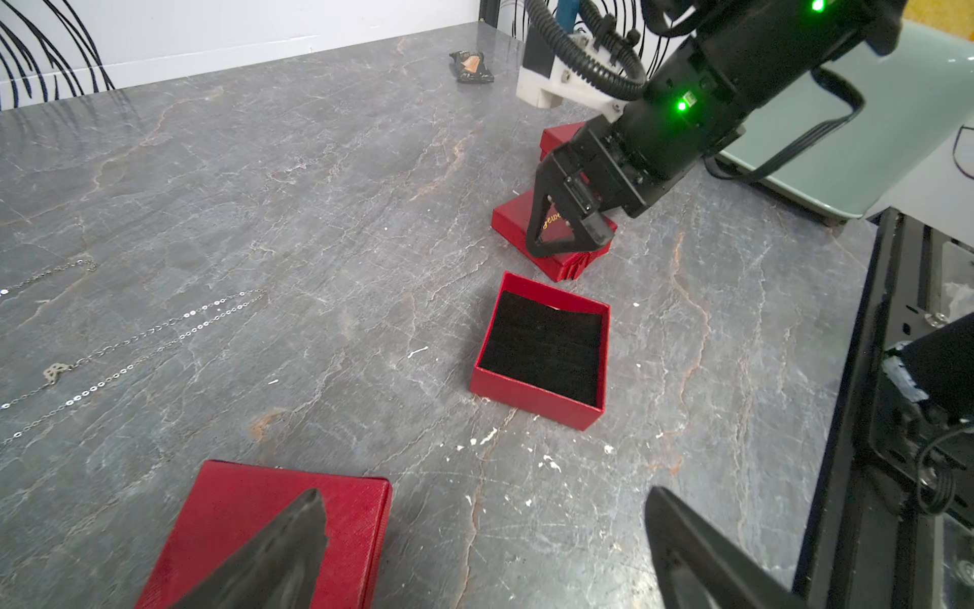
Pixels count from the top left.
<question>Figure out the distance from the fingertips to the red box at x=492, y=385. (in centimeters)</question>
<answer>12.5</answer>
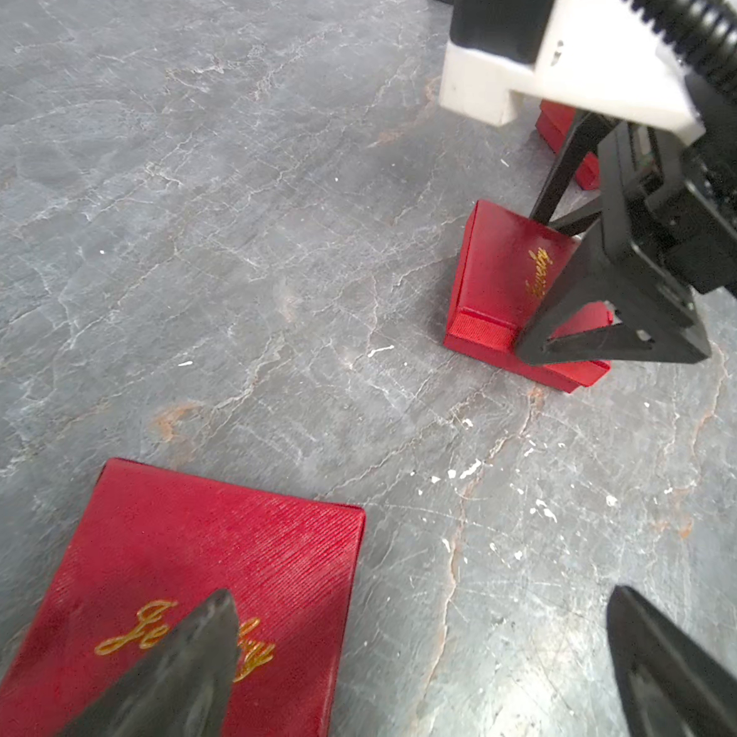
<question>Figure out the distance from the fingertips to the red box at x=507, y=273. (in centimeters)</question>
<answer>16.5</answer>
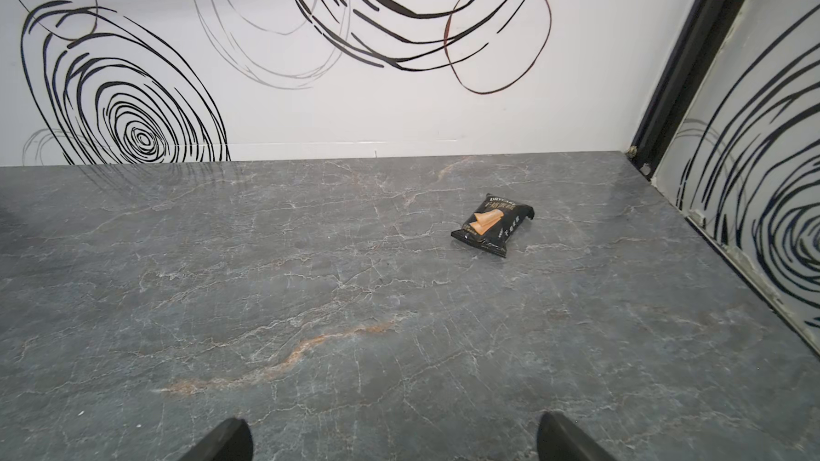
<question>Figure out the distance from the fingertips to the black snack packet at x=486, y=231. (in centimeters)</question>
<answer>21.8</answer>
